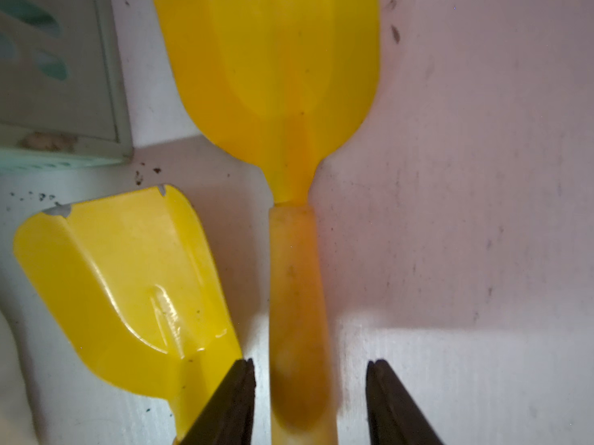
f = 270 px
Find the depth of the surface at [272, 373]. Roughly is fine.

About 84 mm

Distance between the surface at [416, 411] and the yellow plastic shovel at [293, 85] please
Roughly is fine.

About 97 mm

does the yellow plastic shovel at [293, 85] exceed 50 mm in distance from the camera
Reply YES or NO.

YES

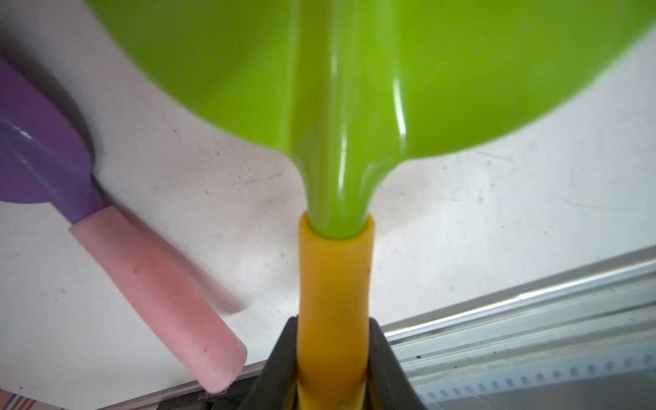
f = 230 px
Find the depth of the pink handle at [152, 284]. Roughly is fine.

About 104 mm

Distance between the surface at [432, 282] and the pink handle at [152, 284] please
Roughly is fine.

About 141 mm

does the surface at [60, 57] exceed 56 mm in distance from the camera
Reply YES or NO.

YES

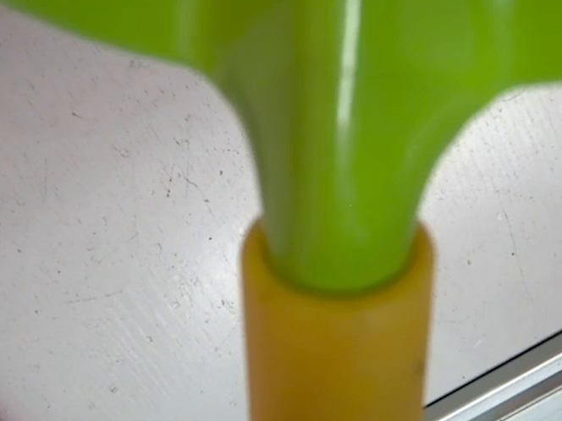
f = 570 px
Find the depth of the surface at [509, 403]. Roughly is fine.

About 275 mm

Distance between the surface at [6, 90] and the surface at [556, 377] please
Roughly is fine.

About 268 mm

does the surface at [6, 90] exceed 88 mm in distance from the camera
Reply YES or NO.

YES

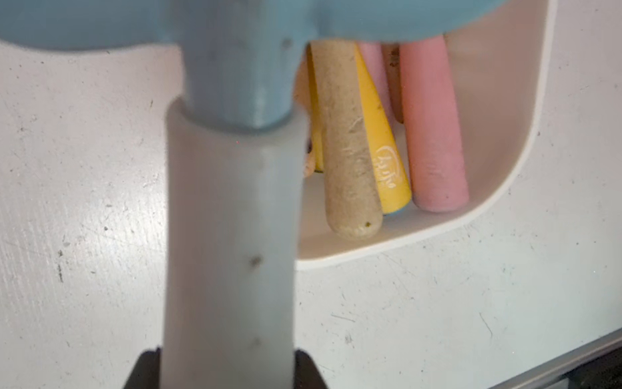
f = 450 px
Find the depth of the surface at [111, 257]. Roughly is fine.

About 234 mm

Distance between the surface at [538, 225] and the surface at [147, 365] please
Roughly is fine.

About 353 mm

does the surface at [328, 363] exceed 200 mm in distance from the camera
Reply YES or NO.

YES

